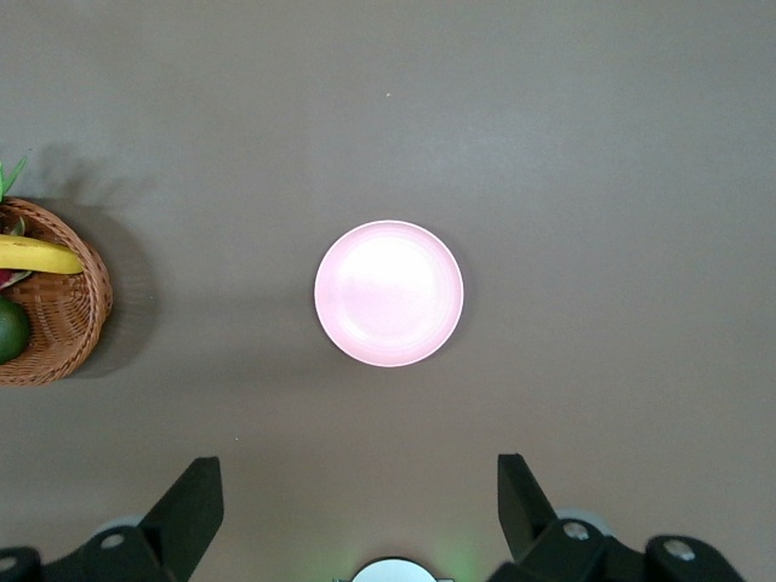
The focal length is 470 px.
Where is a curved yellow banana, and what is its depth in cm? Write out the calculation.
Pixel: (22, 254)
Endpoints: (39, 270), (42, 240)
Apparent size = √((42 − 39)² + (270 − 240)²) = 30 px
True size ≈ 3.7 cm
Depth = focal length × true size ÷ apparent size = 470 × 3.7 ÷ 30 = 58.0 cm
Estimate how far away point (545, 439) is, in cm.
67.5
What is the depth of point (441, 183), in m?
0.61
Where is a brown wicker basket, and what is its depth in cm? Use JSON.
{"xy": [66, 306], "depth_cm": 63.5}
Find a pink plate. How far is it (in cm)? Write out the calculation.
Pixel: (389, 285)
Endpoints: (314, 294), (462, 294)
Apparent size = 462 − 314 = 148 px
True size ≈ 19.6 cm
Depth = focal length × true size ÷ apparent size = 470 × 19.6 ÷ 148 = 62.2 cm
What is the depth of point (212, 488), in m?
0.14
